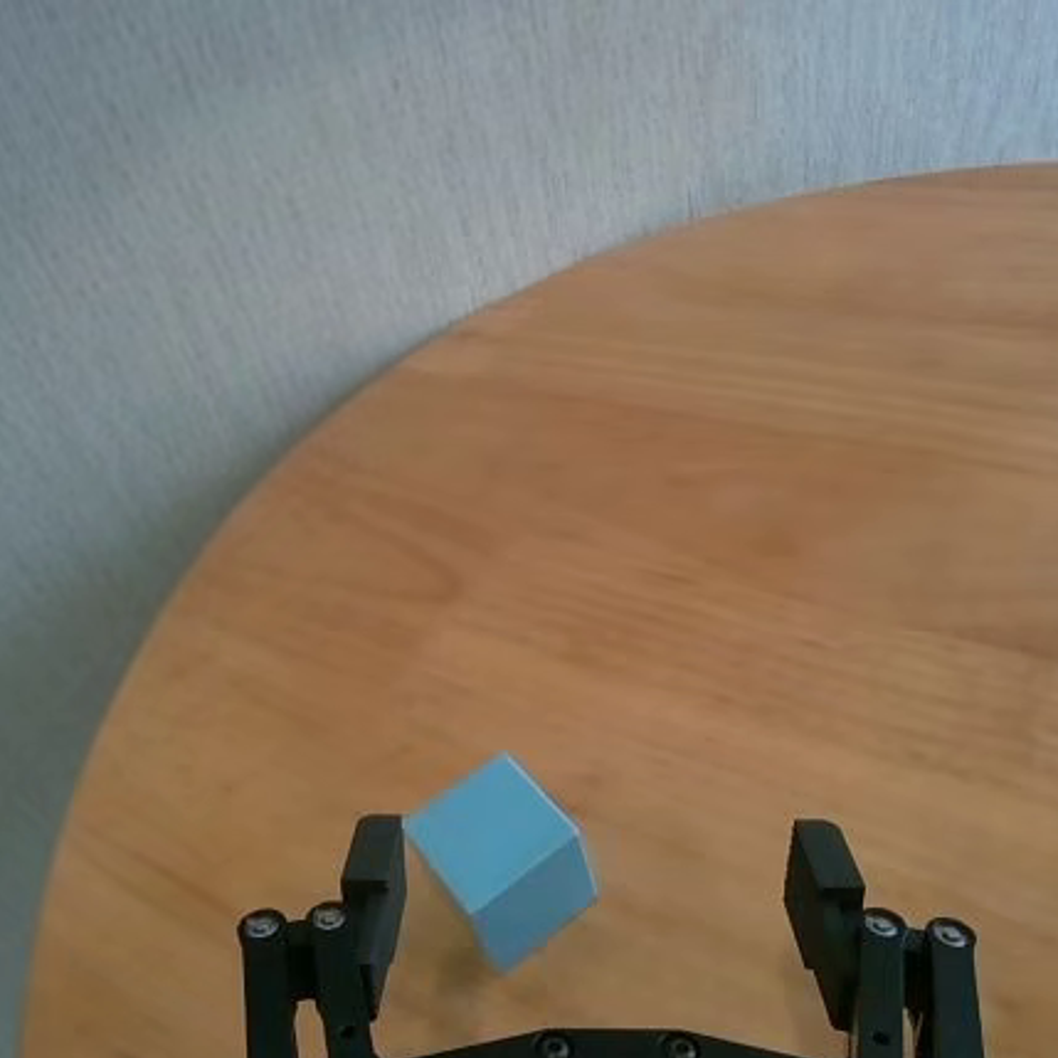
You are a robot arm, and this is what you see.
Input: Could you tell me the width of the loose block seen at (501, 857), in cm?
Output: Around 3.0 centimeters across.
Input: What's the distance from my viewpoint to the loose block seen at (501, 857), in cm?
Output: Close to 21.0 centimeters.
